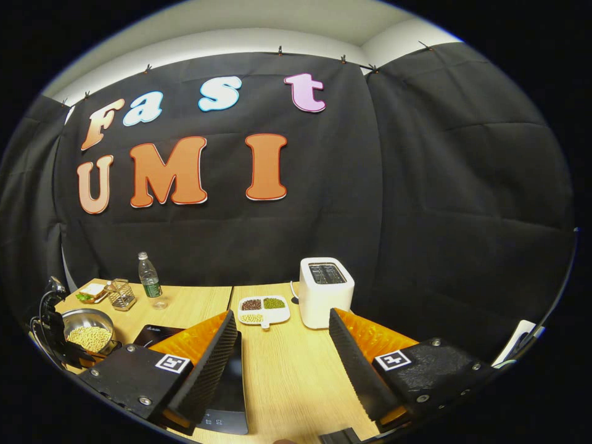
Operator: What distance is point (x=230, y=219) from the camera at? Use a full sentence.
Robot: The z-distance from the camera to point (x=230, y=219) is 27.9 inches.
Operator: For this image, determine the depth of point (x=431, y=239). Use a full sentence.
Robot: Point (x=431, y=239) sits 25.0 inches from the camera.
Operator: nearer the camera? point (x=317, y=308) or point (x=275, y=95)
Use a full sentence.
Robot: Of point (x=317, y=308) and point (x=275, y=95), the lower depth value goes to point (x=317, y=308).
Operator: does the camera sit more than 20 inches from point (x=153, y=219)
Robot: Yep
Operator: Estimate the real-world distance between point (x=230, y=219) and point (x=431, y=239). Use a full sentence.
Robot: The 3D distance between point (x=230, y=219) and point (x=431, y=239) comes to 31.1 inches.
Operator: distance camera point (x=287, y=148)
Use a full sentence.
Robot: Point (x=287, y=148) lies at roughly 28.6 inches from the camera.
Operator: Guess how far point (x=224, y=140) is from the lens. Use a full sentence.
Robot: From the viewpoint of this photo, point (x=224, y=140) is 26.0 inches away.
